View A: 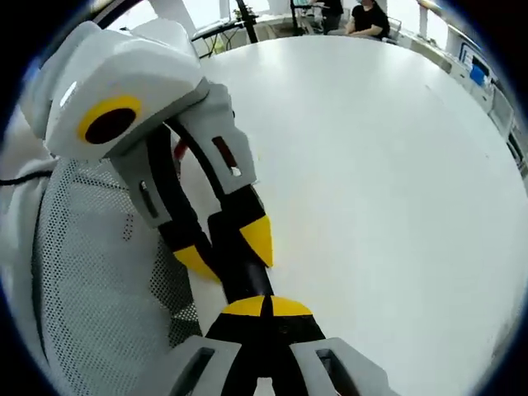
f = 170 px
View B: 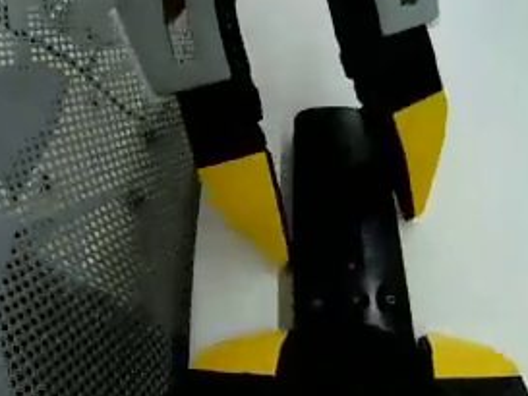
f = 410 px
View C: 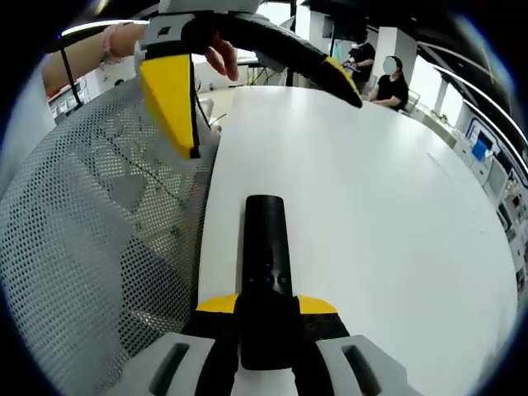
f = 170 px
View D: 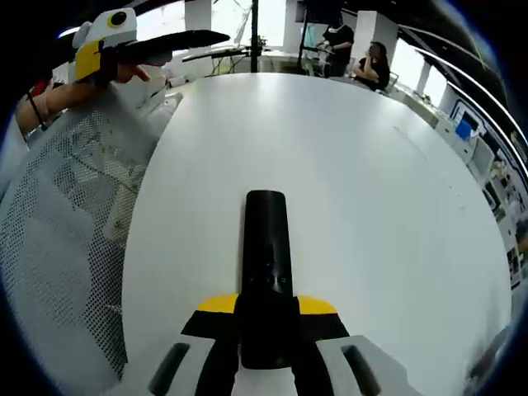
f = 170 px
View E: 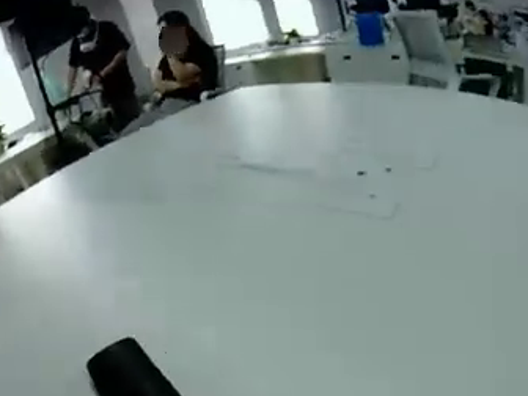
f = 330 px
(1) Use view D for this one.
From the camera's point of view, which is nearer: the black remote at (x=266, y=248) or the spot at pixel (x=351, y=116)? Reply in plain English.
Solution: Of the two, the black remote at (x=266, y=248) and the spot at pixel (x=351, y=116), the one nearest the camera is the black remote at (x=266, y=248).
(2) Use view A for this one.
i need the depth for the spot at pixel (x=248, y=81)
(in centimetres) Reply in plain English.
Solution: The camera is separated from the spot at pixel (x=248, y=81) by 26.8cm.
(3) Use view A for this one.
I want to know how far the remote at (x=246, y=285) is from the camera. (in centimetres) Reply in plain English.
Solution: The remote at (x=246, y=285) is at a depth of 13.1cm.
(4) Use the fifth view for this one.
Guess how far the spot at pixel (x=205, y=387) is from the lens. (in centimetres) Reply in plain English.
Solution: From the lens, the spot at pixel (x=205, y=387) is about 15.3cm away.
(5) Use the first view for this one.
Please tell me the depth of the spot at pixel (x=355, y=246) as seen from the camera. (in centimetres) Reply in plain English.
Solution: The distance from the camera to the spot at pixel (x=355, y=246) is 13.8cm.
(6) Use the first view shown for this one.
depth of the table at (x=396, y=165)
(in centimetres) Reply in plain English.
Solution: In camera coordinates, the table at (x=396, y=165) has a depth of 15.4cm.
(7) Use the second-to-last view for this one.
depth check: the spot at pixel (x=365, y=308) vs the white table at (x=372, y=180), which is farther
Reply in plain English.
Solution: Out of the spot at pixel (x=365, y=308) and the white table at (x=372, y=180), the one further from the camera is the white table at (x=372, y=180).
